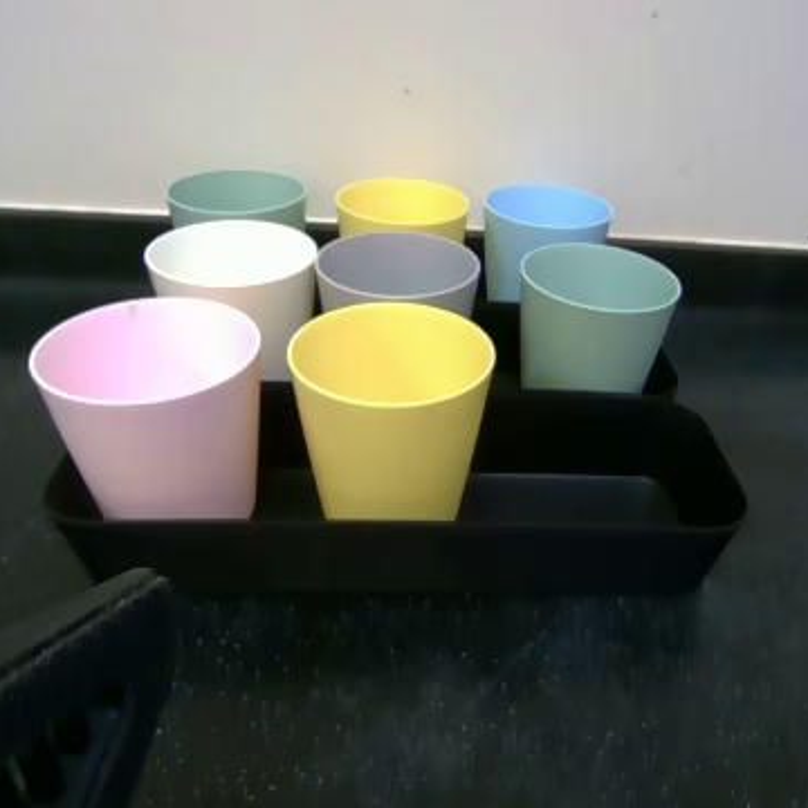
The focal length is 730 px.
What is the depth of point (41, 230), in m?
0.458
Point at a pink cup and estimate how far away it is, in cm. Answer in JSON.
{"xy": [151, 405], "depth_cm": 23.2}
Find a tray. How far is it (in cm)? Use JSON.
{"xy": [591, 481], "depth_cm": 34.6}
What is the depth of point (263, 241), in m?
0.362
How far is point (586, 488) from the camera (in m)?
0.342
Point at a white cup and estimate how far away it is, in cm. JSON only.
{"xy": [232, 265], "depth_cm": 35.8}
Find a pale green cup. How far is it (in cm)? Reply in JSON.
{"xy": [600, 310], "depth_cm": 31.1}
